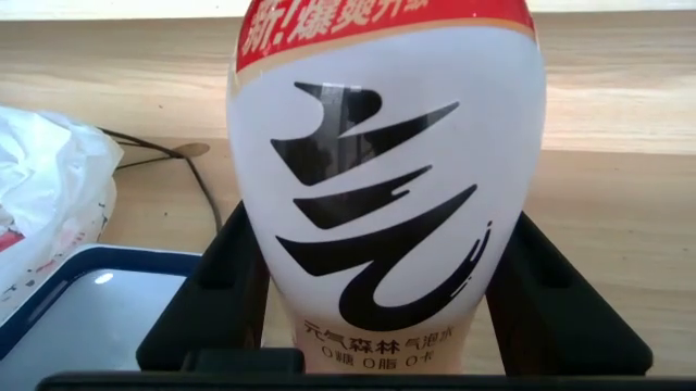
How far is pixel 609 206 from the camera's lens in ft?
1.033

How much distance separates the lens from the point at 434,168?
6.4cm

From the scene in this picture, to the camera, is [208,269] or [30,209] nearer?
[208,269]

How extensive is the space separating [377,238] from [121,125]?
54.3 centimetres

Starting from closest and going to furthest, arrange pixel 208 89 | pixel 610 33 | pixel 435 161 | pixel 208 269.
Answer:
pixel 435 161 → pixel 208 269 → pixel 610 33 → pixel 208 89

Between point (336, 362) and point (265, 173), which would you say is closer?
point (265, 173)

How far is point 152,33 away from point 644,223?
0.540 m

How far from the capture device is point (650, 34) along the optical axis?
33.3 centimetres

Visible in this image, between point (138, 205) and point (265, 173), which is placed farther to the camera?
point (138, 205)

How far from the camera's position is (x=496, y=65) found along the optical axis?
6.1 cm

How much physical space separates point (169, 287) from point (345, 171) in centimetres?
13.7

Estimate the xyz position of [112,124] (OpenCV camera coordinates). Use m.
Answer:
(-0.322, -0.101, 0.500)

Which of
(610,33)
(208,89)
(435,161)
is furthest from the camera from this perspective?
(208,89)

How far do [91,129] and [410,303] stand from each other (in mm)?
345

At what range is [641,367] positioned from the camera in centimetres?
6.3

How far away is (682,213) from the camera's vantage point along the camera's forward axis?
0.303 metres

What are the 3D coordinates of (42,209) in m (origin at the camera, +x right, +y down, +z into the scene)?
(-0.253, 0.011, 0.303)

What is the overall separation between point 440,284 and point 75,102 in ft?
1.924

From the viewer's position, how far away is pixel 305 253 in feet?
0.250

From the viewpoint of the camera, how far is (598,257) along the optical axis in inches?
10.40

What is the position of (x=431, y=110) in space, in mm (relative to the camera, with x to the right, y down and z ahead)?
(15, -15, 60)

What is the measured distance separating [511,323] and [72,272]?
0.194 meters

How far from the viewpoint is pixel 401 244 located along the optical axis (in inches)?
2.78
